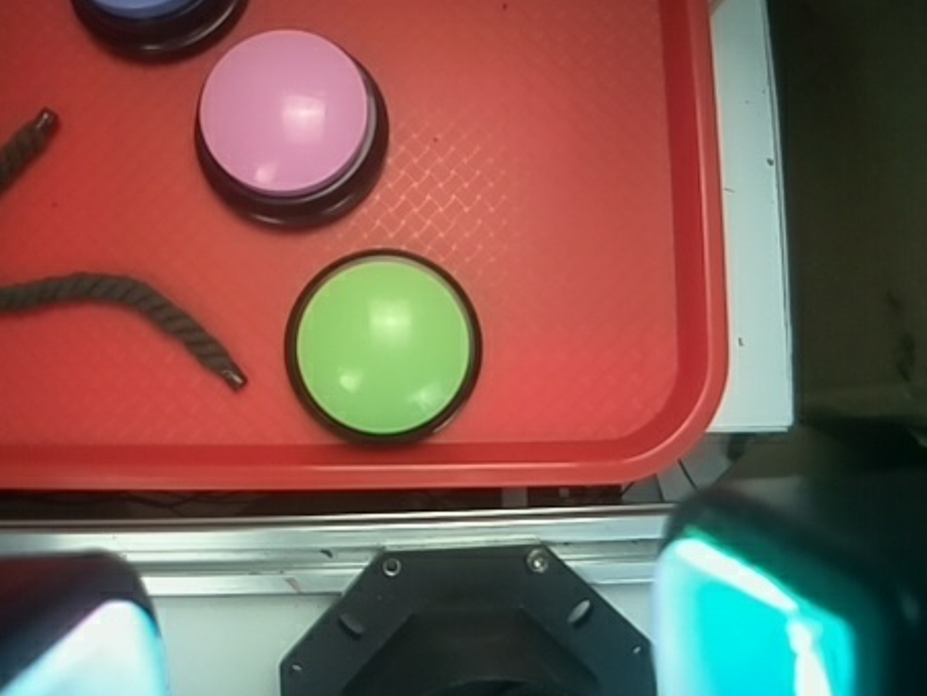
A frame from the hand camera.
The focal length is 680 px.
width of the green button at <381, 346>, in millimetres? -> 78 mm.
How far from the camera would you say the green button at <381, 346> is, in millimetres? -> 271 mm.
